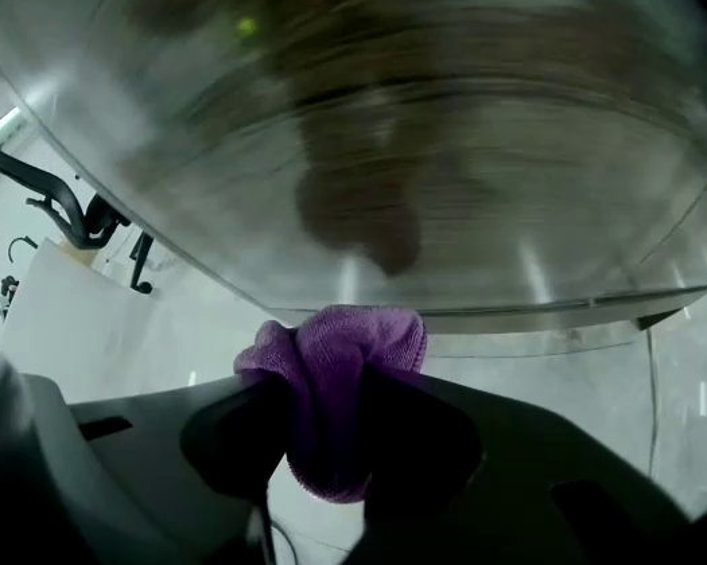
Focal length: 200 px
Input: What is the distance between the camera and the purple cloth @ 337,373 (inches)?
Output: Around 3.5 in
Input: What is the distance between the camera and the spot at pixel 239,303 (inches)?
Output: Around 21.3 in
Input: What is the distance between the camera and the spot at pixel 340,392 (inches)?
Output: Around 3.6 in
